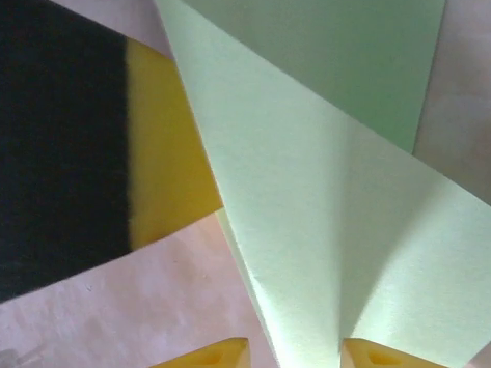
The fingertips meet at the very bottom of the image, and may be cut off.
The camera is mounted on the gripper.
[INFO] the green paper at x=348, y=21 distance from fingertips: 8 cm
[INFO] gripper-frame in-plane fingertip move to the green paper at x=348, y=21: right: 1 cm, up: 7 cm
